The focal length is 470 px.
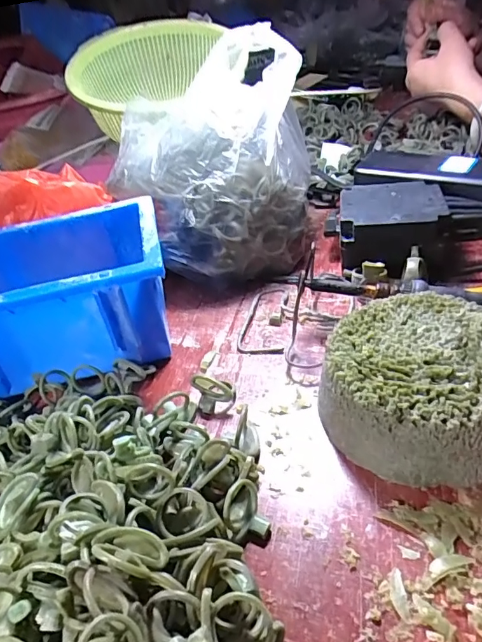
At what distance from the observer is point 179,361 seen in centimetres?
32.5

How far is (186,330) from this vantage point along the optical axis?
354 millimetres

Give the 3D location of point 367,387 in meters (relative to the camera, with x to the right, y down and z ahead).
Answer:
(0.061, 0.032, 0.224)

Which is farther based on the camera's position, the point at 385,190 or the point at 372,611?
the point at 385,190

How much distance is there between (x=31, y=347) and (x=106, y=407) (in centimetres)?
7.8

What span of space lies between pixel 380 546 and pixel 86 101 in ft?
1.543

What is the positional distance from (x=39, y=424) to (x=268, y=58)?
326 millimetres

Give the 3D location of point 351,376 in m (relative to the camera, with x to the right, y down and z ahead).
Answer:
(0.055, 0.027, 0.231)

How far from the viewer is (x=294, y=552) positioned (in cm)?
20.9

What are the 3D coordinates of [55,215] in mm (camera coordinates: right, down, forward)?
(-147, -84, 370)

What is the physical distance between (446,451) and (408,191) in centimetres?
24.0

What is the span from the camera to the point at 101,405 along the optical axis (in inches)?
10.29

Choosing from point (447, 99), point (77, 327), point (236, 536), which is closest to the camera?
point (236, 536)

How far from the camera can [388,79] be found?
820 mm

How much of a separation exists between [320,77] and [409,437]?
26.61 inches

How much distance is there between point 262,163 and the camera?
34.2 cm

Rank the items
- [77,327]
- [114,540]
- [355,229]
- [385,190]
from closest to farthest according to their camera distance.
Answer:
[114,540], [77,327], [355,229], [385,190]

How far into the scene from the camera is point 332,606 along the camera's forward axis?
0.622ft

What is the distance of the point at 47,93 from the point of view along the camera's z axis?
715mm

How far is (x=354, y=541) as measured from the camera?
20.8 centimetres

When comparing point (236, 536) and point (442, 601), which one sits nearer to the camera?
point (442, 601)

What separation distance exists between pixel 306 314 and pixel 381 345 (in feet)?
0.348
